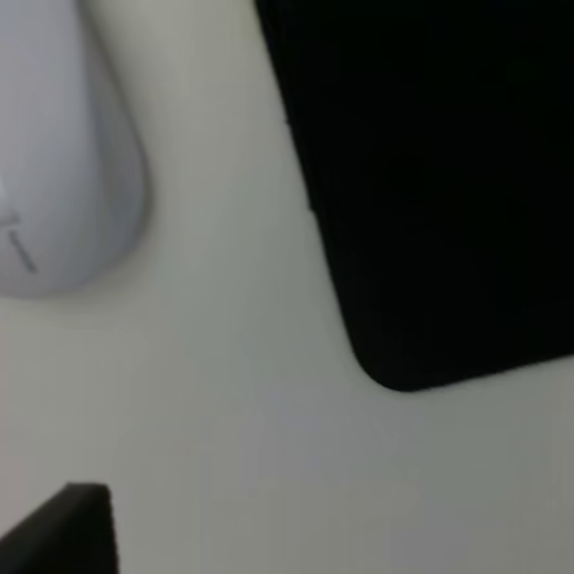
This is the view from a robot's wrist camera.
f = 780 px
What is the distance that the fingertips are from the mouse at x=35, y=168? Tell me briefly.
Approximately 4.8 inches.
